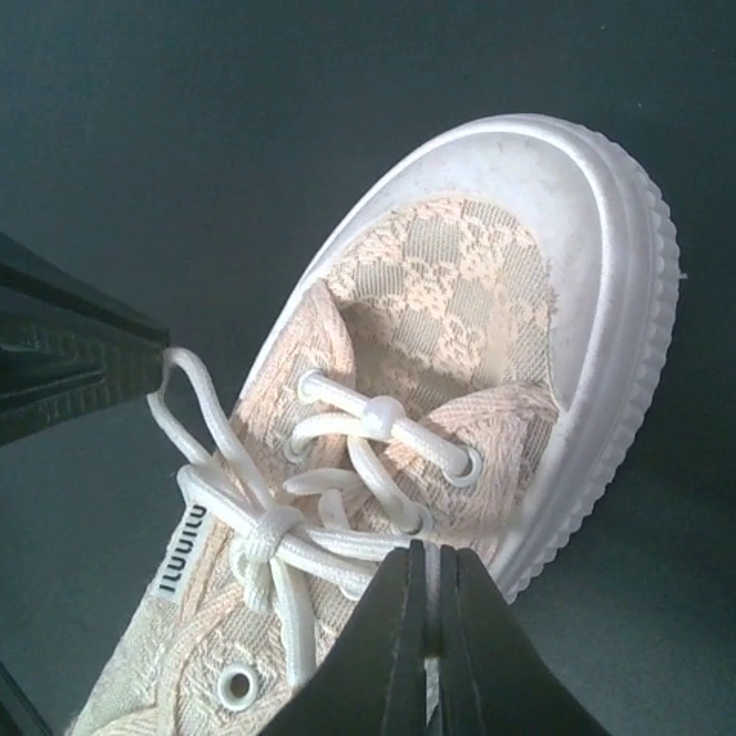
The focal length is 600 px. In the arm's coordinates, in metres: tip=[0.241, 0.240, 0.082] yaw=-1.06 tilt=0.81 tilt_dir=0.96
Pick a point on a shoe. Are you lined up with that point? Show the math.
Shoe: at (454, 376)
Where the gripper would land if lowered vertically: (432, 578)
Error right in the image ≈ -0.013 m, after correcting for the viewing angle (in raw pixels, the point is right of the landing spot)
Error up in the image ≈ 0.044 m
Image right, in the arm's axes = (cos(yaw), sin(yaw)) = (cos(-1.06), sin(-1.06)) = (0.489, -0.872)
Image up, in the arm's axes = (-sin(yaw), cos(yaw)) = (0.872, 0.489)
Move = error right × image right + error up × image up = -0.013 × (0.489, -0.872) + 0.044 × (0.872, 0.489) = (0.032, 0.033) m
Goal = tip + move = (0.241, 0.240) + (0.032, 0.033) = (0.273, 0.273) m
Distance to move = √(0.032² + 0.033²) = 0.046 m
Lined up (within 0.02 m)? 0.046 ≥ 0.02, so no
